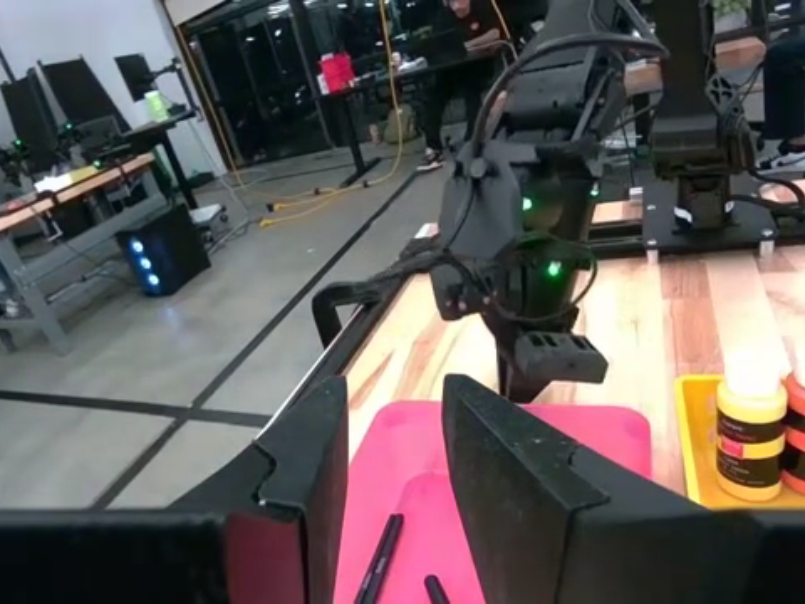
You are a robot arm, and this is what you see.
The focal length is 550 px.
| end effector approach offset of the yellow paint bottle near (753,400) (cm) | 17.5 |
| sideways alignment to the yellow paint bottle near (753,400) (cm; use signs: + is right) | 21.9 |
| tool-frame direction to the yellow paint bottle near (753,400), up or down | down |
